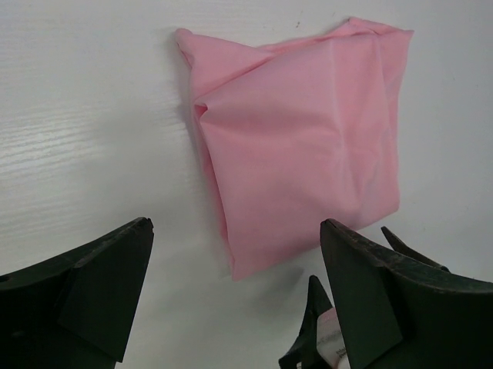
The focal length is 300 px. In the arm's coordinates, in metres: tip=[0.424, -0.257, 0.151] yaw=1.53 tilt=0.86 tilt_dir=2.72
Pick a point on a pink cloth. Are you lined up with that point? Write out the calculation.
Pink cloth: at (295, 117)
Going straight down, the gripper lands at: (183, 192)
Error right in the picture ≈ 0.108 m
Error up in the picture ≈ 0.068 m
Picture right, in the arm's axes = (cos(yaw), sin(yaw)) = (cos(1.53), sin(1.53)) = (0.041, 0.999)
Picture up, in the arm's axes = (-sin(yaw), cos(yaw)) = (-0.999, 0.041)
Move = error right × picture right + error up × picture up = 0.108 × (0.041, 0.999) + 0.068 × (-0.999, 0.041) = (-0.064, 0.111) m
Target = tip + move = (0.424, -0.257) + (-0.064, 0.111) = (0.360, -0.146) m
Distance to move = √((-0.064)² + 0.111²) = 0.128 m
Lined up (within 0.02 m)? 0.128 ≥ 0.02, so no
